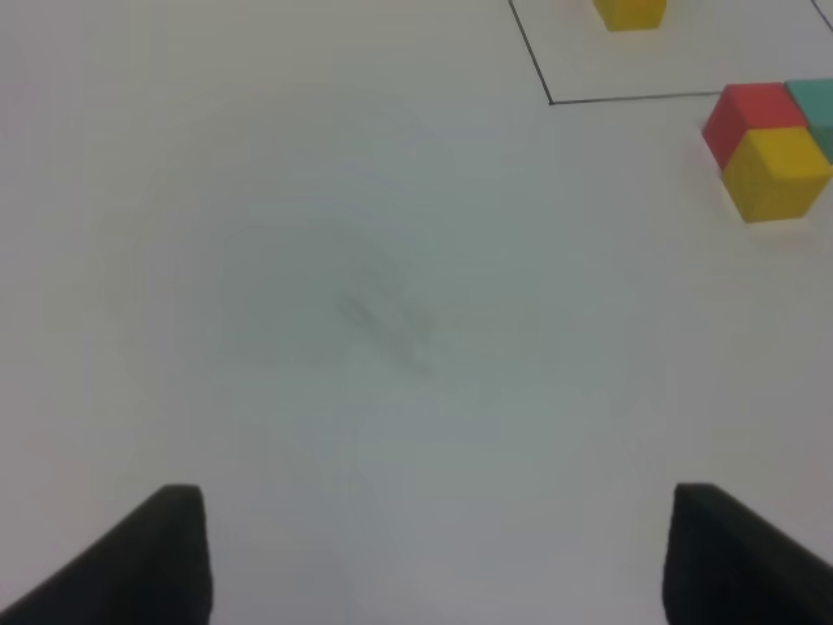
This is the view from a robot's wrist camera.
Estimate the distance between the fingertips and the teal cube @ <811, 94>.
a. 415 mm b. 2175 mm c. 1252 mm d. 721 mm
a.
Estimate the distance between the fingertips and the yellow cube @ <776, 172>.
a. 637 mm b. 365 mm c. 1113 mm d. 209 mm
b.
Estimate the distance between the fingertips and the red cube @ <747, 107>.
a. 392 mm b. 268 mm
a.
